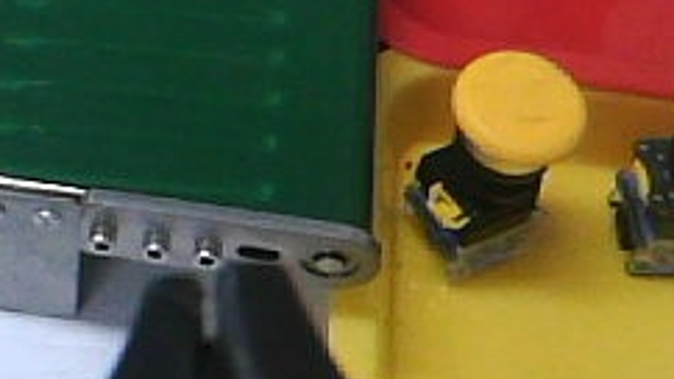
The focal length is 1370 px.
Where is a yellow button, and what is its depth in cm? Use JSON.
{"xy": [516, 104], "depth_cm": 38.8}
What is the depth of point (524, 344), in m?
0.42
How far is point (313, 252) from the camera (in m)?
0.37
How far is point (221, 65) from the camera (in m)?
0.39
